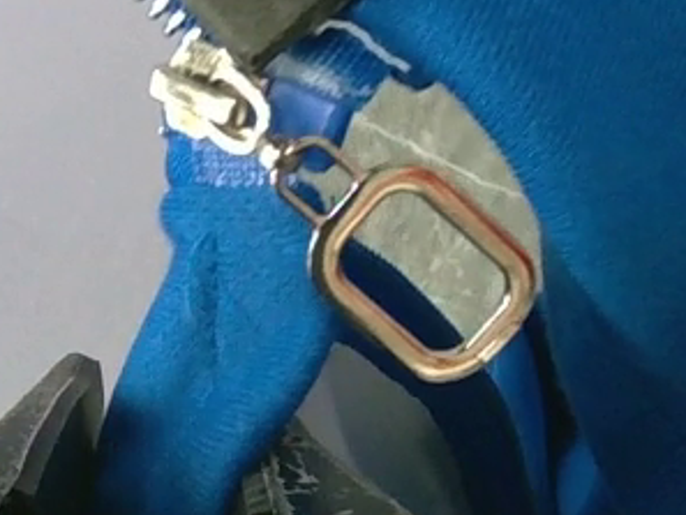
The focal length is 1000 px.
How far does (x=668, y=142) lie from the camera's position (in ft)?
0.348

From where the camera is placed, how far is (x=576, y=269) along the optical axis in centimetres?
10.8

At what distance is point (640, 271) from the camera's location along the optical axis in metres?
0.107

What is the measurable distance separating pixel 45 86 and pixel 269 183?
58.3cm

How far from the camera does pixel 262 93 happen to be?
100 millimetres

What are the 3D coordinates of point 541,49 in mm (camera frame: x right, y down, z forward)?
(19, -20, 100)

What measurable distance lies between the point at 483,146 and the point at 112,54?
10.22 inches

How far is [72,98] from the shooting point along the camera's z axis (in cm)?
66.0

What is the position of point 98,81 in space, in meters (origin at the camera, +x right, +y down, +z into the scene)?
(-0.169, -0.121, 0.671)

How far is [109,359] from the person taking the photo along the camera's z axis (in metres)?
0.709

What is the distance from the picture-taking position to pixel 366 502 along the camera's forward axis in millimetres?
92

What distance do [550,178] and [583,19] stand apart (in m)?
0.016

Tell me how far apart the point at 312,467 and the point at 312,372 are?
0.033 ft

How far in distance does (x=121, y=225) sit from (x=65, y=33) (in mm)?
139

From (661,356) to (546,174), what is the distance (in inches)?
0.96

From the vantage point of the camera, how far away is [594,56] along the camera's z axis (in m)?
0.103

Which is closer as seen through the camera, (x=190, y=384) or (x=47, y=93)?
(x=190, y=384)

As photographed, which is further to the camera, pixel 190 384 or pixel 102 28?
pixel 102 28

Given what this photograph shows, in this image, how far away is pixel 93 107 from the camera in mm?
672

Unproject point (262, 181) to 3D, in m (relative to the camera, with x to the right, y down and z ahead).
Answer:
(-0.009, -0.008, 0.105)

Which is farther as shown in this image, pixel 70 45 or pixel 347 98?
pixel 70 45
